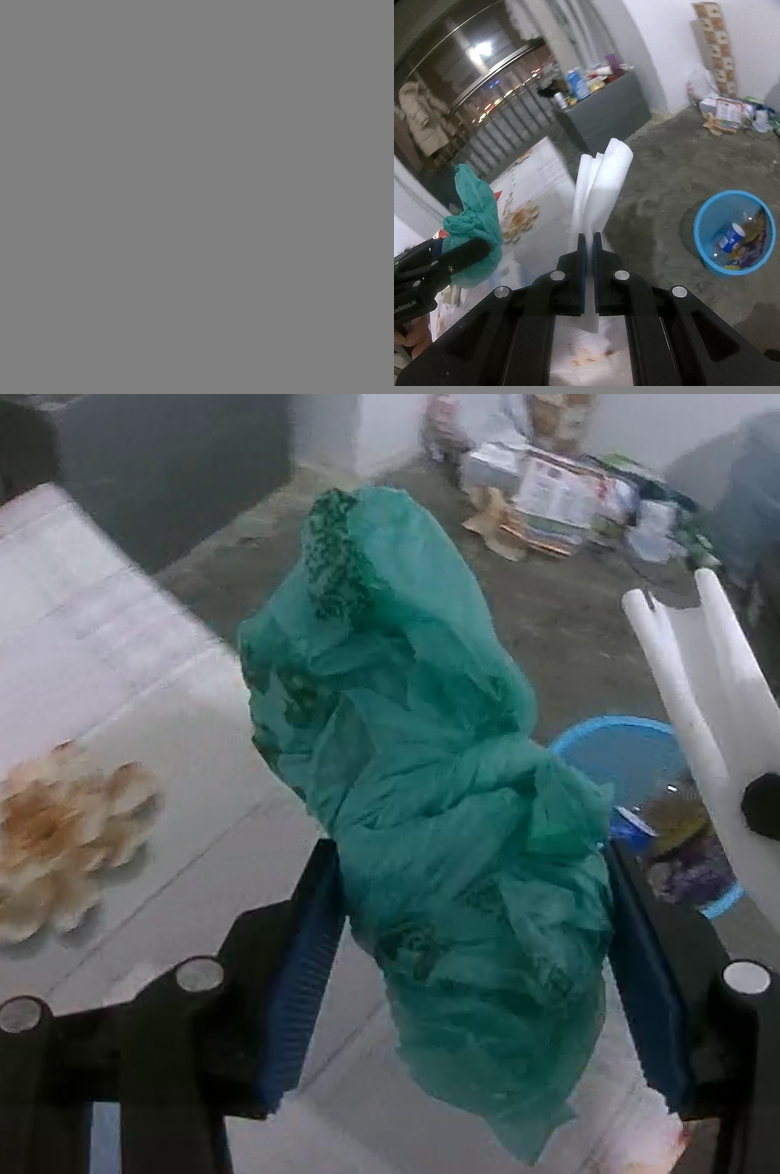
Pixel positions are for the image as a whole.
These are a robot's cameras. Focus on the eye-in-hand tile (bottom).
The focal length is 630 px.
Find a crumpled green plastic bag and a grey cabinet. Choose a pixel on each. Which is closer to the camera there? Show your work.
Crumpled green plastic bag: at (432, 755), depth: about 10.6 cm
Grey cabinet: at (177, 419), depth: about 89.8 cm
Comparison: 10.6 < 89.8
Closer: crumpled green plastic bag
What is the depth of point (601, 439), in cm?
151.0
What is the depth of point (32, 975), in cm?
19.8
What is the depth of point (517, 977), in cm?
8.6
